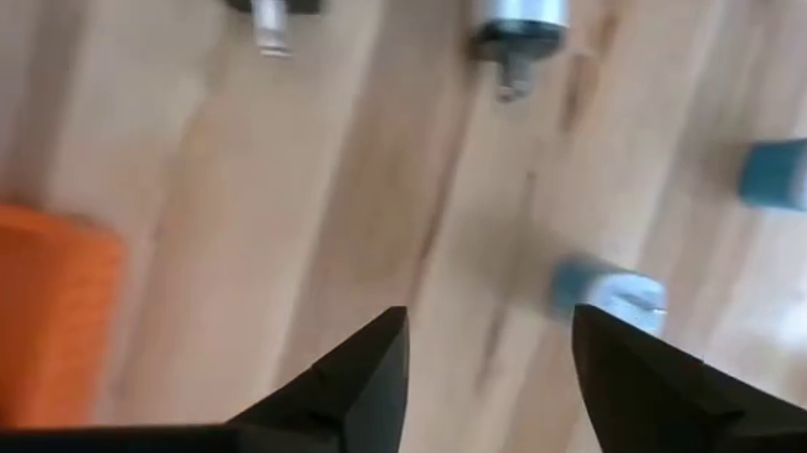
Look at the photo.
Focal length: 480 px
side shift to align with the blurred blue-and-white plug block seen at (604, 291) (inches; count right as positive)	+1.7
lateral correction for the teal plug block seen at (806, 175) (inches; count right as positive)	+4.9
Camera frame vertical offset sign from the gripper axis for the teal plug block seen at (806, 175)	up
fingertip approach offset of the teal plug block seen at (806, 175) (inches)	3.3
forward reach from the jaw tips to the blurred blue-and-white plug block seen at (604, 291) (inches)	2.3
